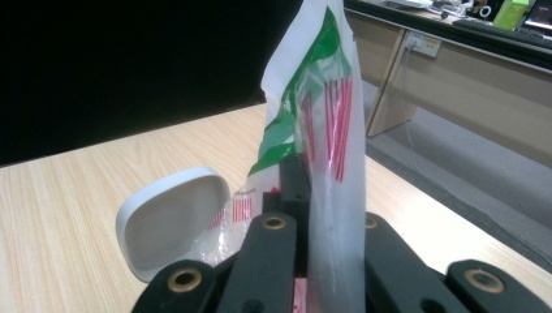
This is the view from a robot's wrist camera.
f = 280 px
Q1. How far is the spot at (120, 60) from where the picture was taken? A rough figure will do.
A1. roughly 68 centimeters

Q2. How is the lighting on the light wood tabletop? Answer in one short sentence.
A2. The tabletop is brightly and fairly evenly lit.

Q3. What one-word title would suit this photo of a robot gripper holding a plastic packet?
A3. Grasp

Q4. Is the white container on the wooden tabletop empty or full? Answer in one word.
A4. Empty

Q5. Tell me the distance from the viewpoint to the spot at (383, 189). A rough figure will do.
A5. roughly 47 centimeters

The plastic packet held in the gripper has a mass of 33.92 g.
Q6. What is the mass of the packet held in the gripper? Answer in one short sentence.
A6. The packet has a mass of 33.92 g.

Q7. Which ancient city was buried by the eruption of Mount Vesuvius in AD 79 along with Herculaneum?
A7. Pompeii

